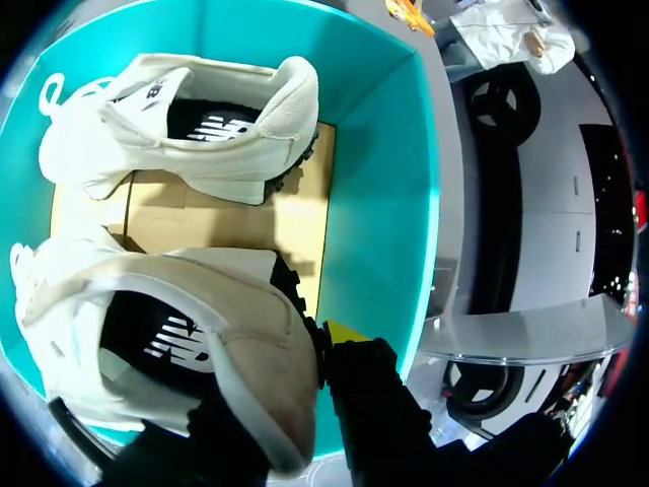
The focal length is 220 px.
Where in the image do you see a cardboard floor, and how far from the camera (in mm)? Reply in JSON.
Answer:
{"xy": [299, 214], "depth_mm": 216}

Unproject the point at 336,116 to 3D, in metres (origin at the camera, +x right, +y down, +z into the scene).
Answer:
(0.021, -0.135, 0.202)

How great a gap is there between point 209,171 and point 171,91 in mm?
60

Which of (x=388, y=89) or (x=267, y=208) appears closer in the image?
(x=388, y=89)

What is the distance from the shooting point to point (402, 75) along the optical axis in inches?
4.55

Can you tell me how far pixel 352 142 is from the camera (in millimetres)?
187

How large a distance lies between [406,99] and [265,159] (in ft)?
0.347

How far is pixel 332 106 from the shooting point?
184 mm

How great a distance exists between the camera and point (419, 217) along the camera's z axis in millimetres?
109

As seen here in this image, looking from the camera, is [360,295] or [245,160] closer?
[245,160]

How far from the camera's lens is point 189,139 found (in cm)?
13.0

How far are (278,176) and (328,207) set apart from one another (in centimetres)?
7.9

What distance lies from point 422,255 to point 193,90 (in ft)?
0.646

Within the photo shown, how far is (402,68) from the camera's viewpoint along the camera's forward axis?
0.114 m

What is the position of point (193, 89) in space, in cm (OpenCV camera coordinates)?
(-9.5, -11.7, 11.3)

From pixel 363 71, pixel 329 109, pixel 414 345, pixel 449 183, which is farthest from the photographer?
pixel 449 183

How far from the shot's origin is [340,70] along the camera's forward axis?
0.437ft

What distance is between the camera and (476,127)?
162.1 centimetres
